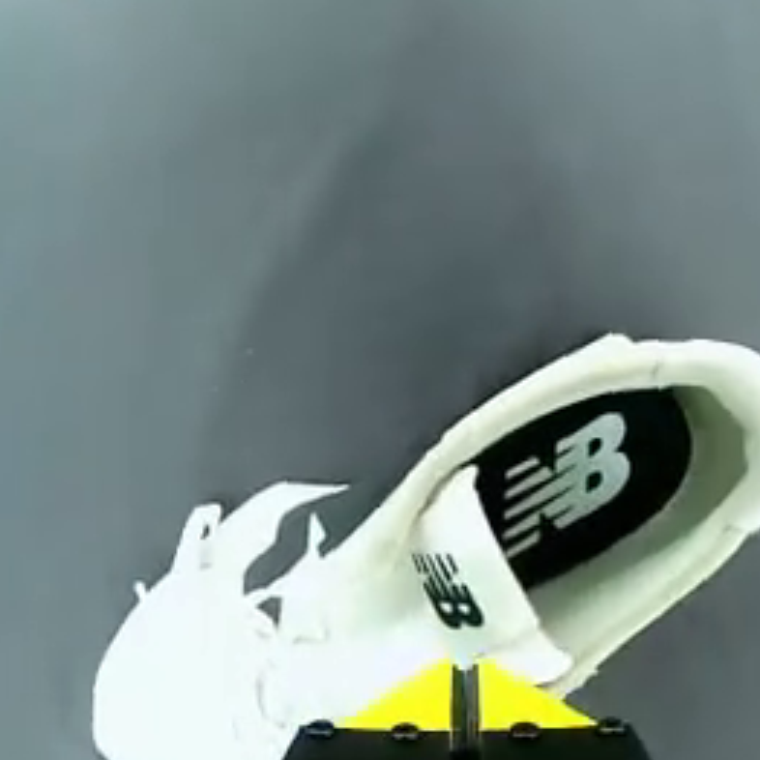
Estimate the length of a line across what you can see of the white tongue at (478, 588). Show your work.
Actual size: about 2.0 cm
Endpoints: (435, 610), (511, 572)
Size in the image = sqrt((511 - 435)^2 + (610 - 572)^2) = 85 px
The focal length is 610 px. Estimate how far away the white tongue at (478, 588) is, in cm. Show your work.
Depth = focal length * actual size / size in the image = 610 * 2.0 / 85 = 14.4 cm
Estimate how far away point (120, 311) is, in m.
0.252
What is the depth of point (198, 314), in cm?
25.2
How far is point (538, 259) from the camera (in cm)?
25.3
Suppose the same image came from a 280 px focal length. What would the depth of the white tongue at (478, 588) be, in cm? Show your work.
Depth = focal length * actual size / size in the image = 280 * 2.0 / 85 = 6.6 cm
